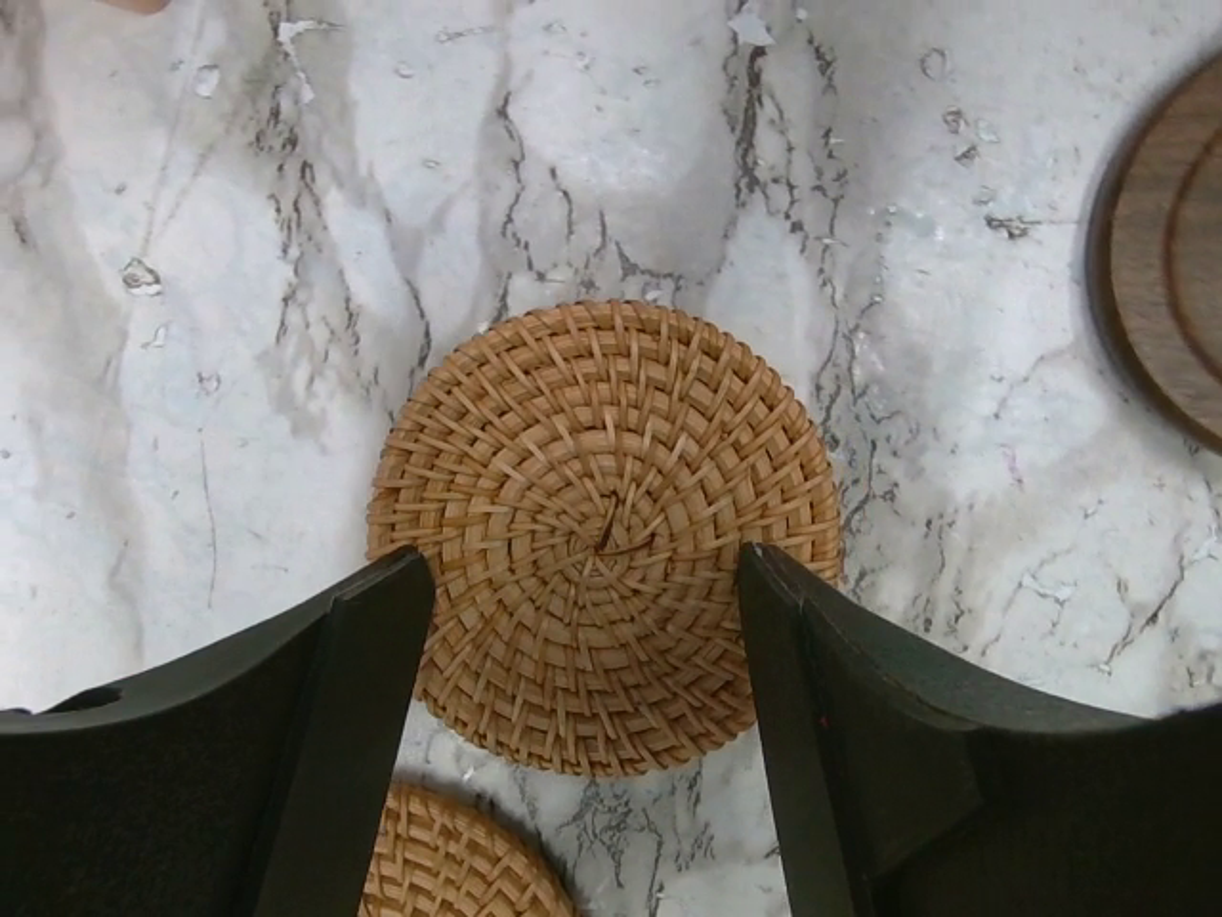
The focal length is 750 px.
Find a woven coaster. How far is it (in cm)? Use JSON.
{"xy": [579, 472], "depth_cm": 14.8}
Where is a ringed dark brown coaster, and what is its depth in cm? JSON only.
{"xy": [1156, 224], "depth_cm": 14.4}
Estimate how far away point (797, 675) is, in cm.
10.5
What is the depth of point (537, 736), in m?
0.154
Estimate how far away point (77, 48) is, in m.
0.147
